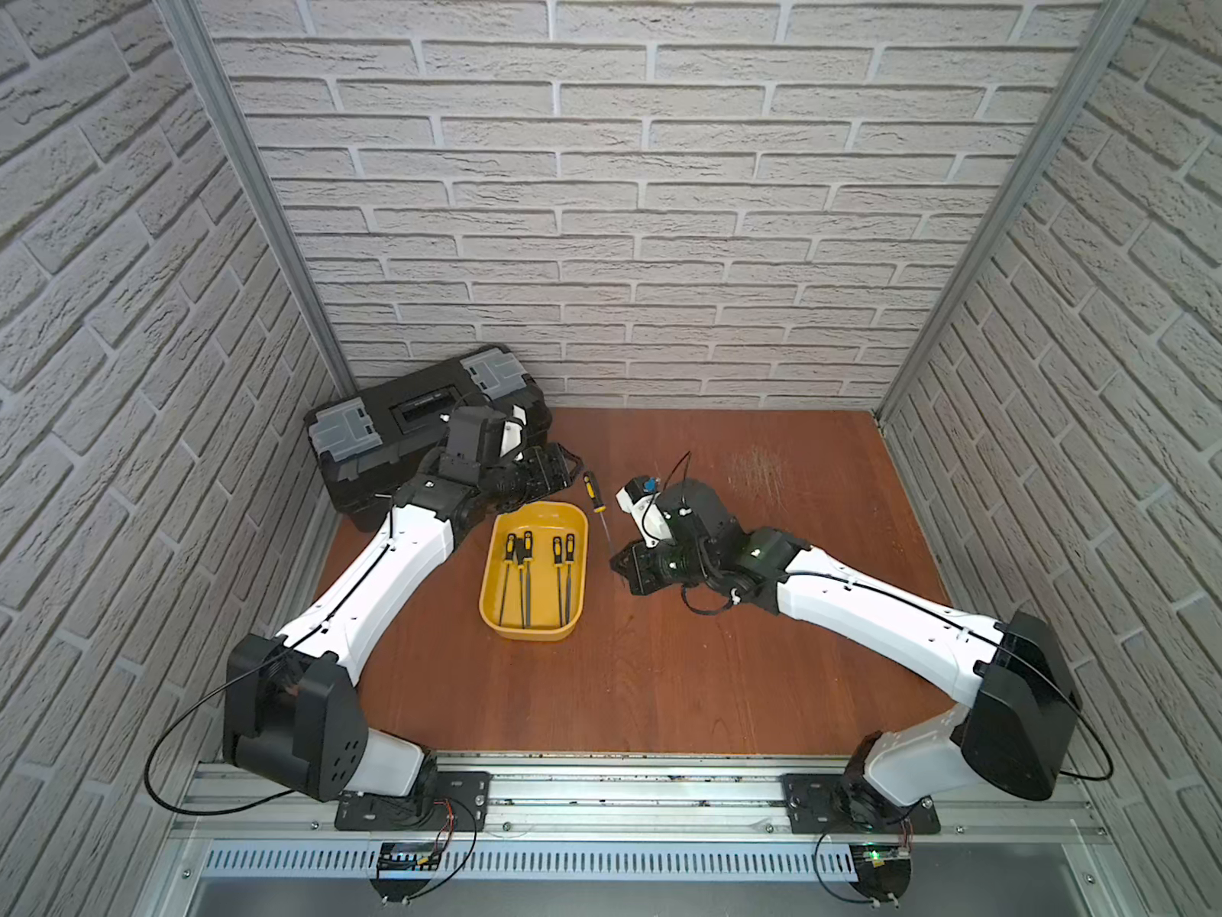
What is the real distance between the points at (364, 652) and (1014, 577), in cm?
96.2
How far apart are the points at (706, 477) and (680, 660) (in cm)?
37.9
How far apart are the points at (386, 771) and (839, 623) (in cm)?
49.1
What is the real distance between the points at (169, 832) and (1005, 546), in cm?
129.7
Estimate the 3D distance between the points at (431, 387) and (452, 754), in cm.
61.8
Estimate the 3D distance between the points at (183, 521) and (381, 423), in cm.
32.2
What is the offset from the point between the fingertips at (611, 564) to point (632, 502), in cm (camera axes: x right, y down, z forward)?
2.5, -9.4, -6.6
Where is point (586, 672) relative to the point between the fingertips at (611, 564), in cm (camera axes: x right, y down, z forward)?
-3.8, 18.3, 7.4
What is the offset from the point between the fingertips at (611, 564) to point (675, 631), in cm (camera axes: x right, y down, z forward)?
10.9, 13.2, 11.6
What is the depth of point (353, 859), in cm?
71.6
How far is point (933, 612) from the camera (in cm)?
48.3
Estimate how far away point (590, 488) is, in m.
0.805
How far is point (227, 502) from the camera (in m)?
0.830
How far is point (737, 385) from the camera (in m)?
1.220
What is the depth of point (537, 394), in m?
1.039
